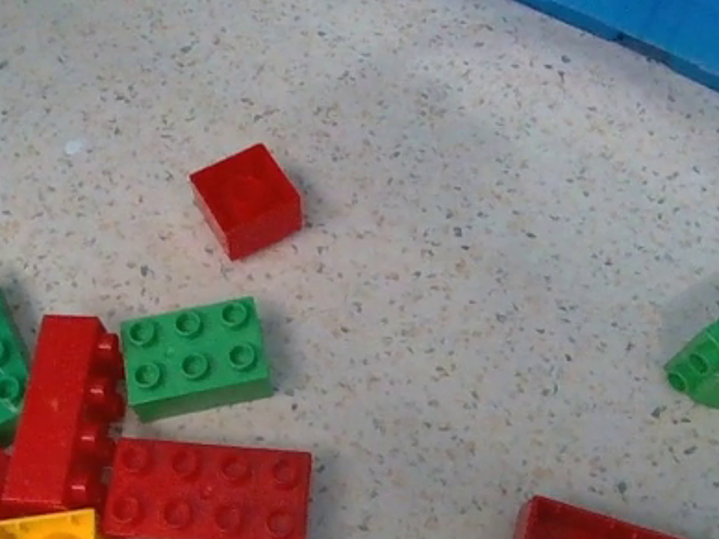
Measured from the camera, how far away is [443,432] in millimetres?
251

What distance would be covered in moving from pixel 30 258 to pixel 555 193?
0.21m

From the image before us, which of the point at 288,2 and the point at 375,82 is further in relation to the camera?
the point at 288,2

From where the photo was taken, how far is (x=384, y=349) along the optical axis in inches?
10.48

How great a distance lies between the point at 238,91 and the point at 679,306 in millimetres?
201

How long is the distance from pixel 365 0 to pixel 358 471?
22.6cm

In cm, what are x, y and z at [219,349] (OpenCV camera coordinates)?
(-4.8, 2.7, 24.2)

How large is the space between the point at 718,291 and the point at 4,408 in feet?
0.85

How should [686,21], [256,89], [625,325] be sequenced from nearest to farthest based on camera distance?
[625,325] → [686,21] → [256,89]

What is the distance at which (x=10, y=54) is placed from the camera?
1.103 ft

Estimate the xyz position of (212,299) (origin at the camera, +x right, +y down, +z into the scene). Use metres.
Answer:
(-0.056, 0.011, 0.274)

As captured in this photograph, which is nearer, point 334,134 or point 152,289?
point 152,289

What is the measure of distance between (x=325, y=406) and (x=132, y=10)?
0.22 m

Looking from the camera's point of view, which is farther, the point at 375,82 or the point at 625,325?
the point at 375,82

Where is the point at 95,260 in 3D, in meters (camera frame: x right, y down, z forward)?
(-0.105, -0.004, 0.281)

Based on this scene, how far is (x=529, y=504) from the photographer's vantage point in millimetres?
220

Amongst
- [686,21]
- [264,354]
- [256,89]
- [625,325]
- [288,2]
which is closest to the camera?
[264,354]

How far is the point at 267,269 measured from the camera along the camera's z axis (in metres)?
0.28

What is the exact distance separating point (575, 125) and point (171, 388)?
20.2 centimetres

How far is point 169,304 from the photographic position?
0.27 metres

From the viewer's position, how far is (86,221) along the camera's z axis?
0.952 feet

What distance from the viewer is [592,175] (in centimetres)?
31.0

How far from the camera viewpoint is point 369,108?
0.33 metres
